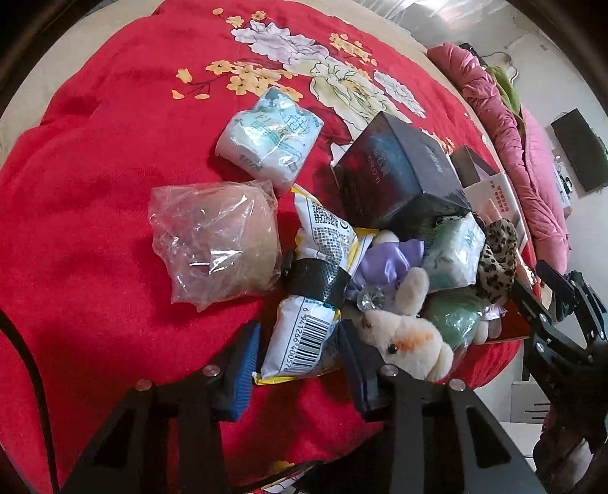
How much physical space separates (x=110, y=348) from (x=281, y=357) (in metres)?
0.085

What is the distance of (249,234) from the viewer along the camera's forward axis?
0.090 metres

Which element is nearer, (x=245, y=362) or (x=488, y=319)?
(x=245, y=362)

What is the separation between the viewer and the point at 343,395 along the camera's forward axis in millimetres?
129

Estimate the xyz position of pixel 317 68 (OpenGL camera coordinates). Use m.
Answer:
(0.019, 0.241, -0.209)

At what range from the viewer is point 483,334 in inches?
6.20

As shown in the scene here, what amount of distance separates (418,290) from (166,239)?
0.120 meters

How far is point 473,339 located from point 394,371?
0.491 feet

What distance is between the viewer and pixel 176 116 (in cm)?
12.0

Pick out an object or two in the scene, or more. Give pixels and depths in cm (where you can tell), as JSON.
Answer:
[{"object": "cream plush toy", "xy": [407, 338], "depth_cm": 10.0}, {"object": "dark box", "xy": [399, 170], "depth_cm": 12.4}, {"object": "purple cloth", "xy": [388, 262], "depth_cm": 12.2}, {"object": "tissue pack", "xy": [270, 136], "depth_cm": 11.9}, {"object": "red flowered blanket", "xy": [95, 159]}]

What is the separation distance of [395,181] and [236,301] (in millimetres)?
115

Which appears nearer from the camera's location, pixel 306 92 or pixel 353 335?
pixel 353 335

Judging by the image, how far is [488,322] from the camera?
6.32 inches

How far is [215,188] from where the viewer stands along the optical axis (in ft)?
0.275

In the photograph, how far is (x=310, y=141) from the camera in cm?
13.8

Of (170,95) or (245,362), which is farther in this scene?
(170,95)

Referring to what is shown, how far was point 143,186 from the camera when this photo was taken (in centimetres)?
10.2

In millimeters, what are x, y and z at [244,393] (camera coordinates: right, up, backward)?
(-21, -47, -75)
